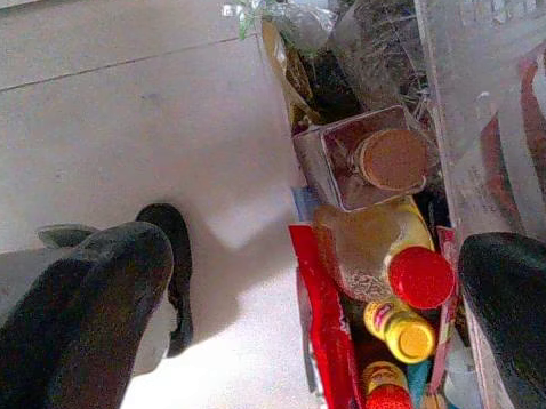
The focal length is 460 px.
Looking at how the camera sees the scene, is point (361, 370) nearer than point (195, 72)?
Yes

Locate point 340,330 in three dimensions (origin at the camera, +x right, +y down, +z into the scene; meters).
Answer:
(0.052, 0.096, 0.350)

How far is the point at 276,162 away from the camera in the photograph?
641 millimetres

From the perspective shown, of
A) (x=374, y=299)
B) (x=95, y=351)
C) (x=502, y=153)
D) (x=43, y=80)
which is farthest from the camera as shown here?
(x=43, y=80)

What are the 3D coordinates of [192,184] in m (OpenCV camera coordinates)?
(-0.110, -0.027, 0.635)

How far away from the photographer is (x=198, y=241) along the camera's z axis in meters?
0.646

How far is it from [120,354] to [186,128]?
0.564 m

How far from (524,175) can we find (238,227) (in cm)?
56.7

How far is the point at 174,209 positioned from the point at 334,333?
33.9 cm

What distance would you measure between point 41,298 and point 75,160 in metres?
0.595

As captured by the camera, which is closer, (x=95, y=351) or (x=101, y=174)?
(x=95, y=351)

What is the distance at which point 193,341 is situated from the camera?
660 millimetres

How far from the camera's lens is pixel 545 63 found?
83mm

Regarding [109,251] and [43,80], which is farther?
[43,80]

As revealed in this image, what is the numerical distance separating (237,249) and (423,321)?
0.373 meters

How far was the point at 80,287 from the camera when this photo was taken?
7.0 cm

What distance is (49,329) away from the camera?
64 millimetres

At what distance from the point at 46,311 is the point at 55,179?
0.606 metres

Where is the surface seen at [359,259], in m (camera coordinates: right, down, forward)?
(0.062, 0.040, 0.332)

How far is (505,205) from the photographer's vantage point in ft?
0.346

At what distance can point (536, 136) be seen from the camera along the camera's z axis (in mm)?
89

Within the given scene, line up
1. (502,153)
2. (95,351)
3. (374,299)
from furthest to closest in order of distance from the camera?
(374,299) > (502,153) > (95,351)

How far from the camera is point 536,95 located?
0.287 ft
